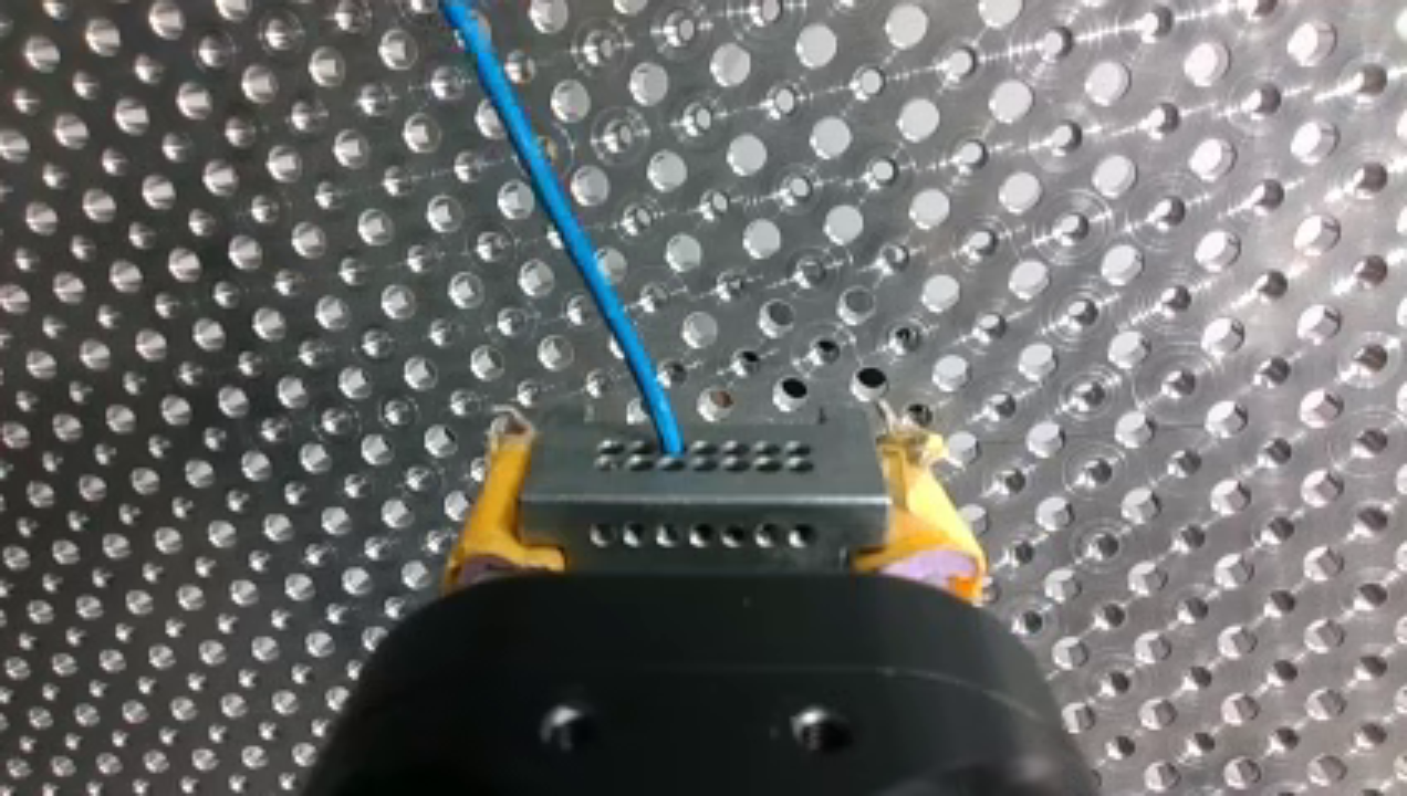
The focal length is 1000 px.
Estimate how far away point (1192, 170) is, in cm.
21.8
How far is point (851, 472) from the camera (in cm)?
11.7
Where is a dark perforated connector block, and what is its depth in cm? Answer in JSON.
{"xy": [768, 502], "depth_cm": 11.2}
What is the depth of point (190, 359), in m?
0.287
